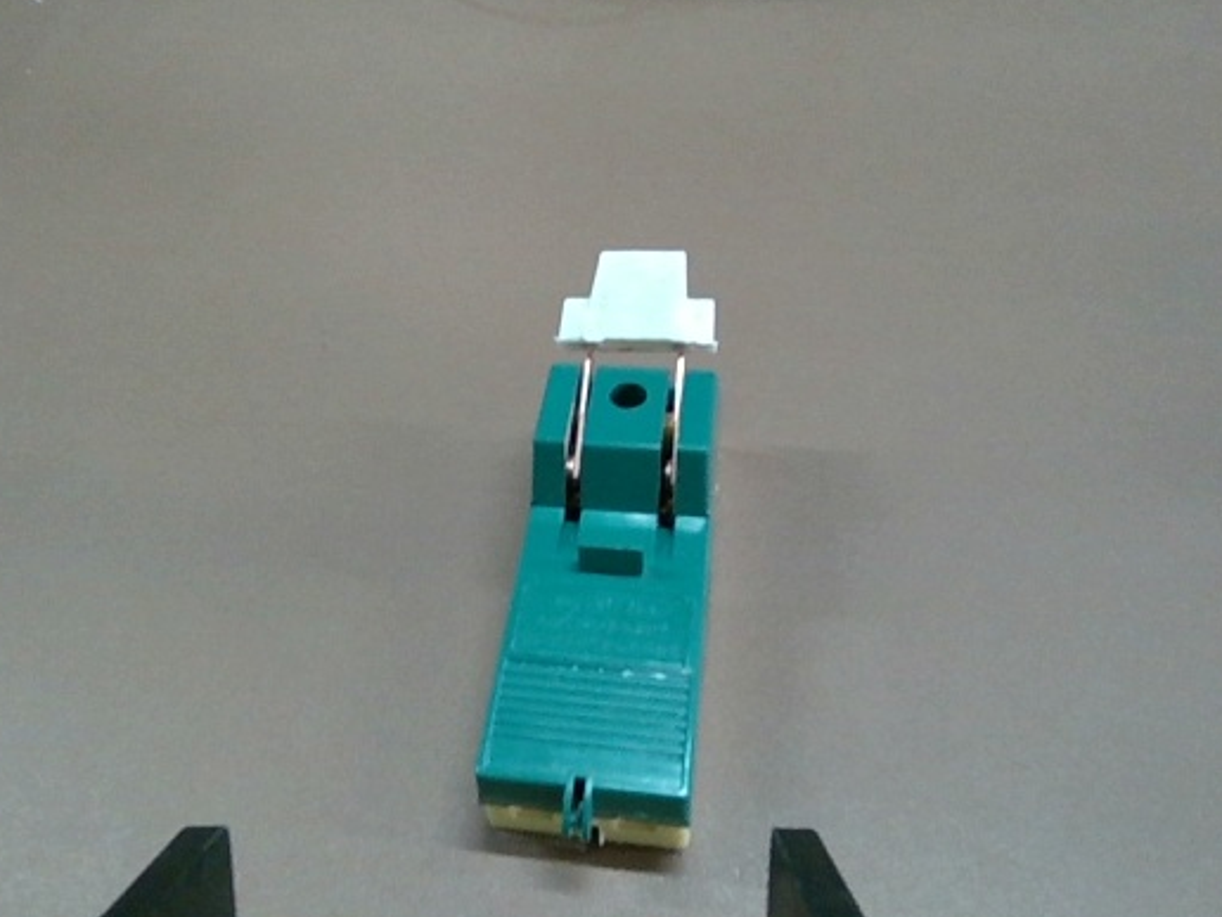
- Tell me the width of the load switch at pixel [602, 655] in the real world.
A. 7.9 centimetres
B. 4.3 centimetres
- B. 4.3 centimetres
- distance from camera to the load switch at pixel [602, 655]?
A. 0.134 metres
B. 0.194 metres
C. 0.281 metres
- B. 0.194 metres
